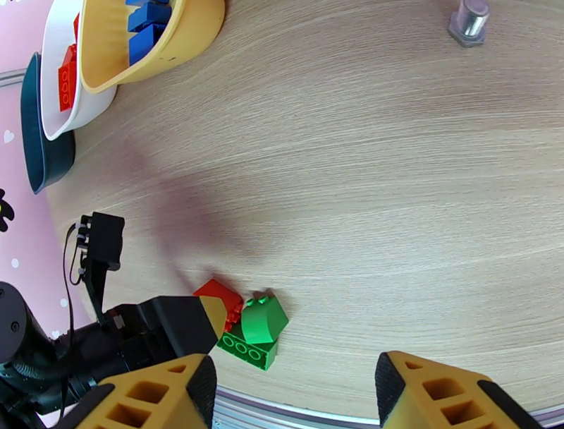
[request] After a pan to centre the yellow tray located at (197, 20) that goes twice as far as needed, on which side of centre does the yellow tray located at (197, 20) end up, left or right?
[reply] Right.
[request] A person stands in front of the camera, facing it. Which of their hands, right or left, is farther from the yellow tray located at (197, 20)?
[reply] Left.
